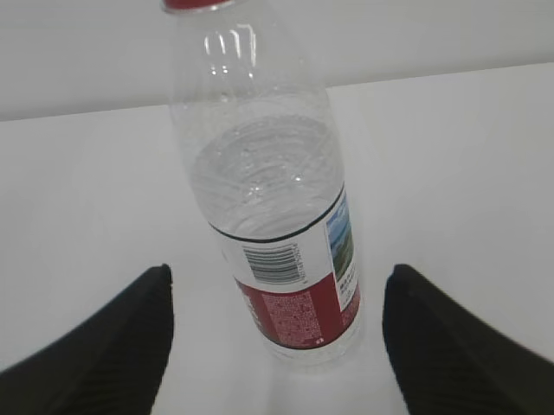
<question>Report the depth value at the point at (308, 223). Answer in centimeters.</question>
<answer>16.5cm</answer>
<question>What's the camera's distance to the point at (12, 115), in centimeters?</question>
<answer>55.9cm</answer>
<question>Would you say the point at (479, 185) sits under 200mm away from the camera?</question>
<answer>no</answer>
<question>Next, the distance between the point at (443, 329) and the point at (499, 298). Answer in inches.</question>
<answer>8.0in</answer>
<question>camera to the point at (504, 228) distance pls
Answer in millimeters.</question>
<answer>294mm</answer>
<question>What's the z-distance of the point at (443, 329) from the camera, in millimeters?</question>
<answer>83mm</answer>
